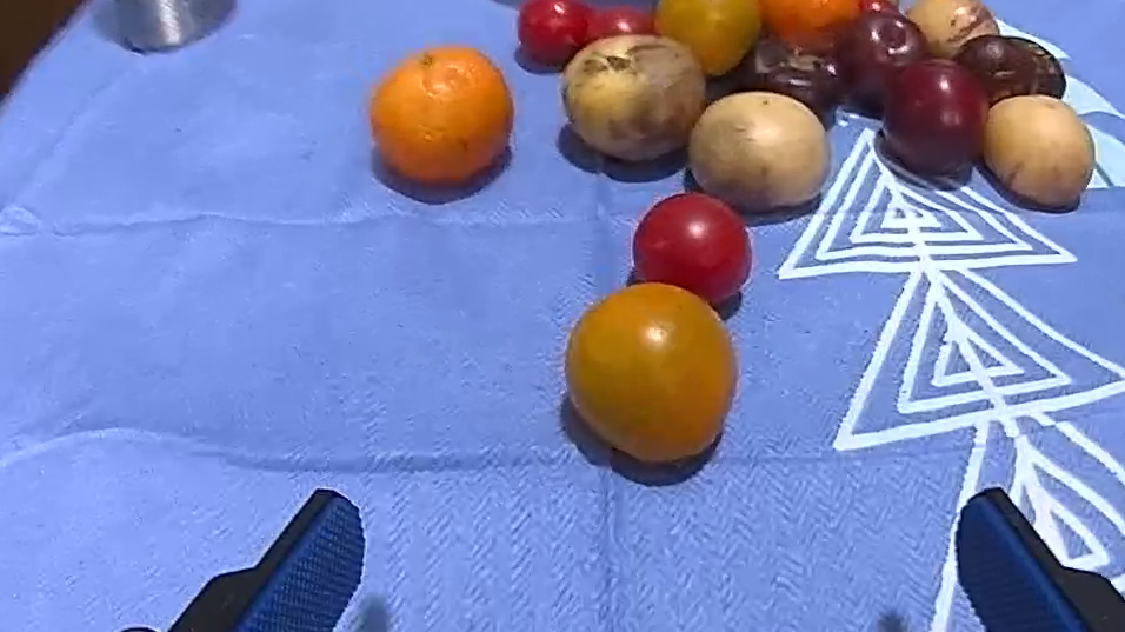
1. Does moving the round tan fruit at (632, 92) rightward, as the camera sees it, eat into the gap between it and the orange at (443, 107)?
no
2. After rotating the image 180 degrees, is the round tan fruit at (632, 92) on the left or right of the orange at (443, 107)?
left
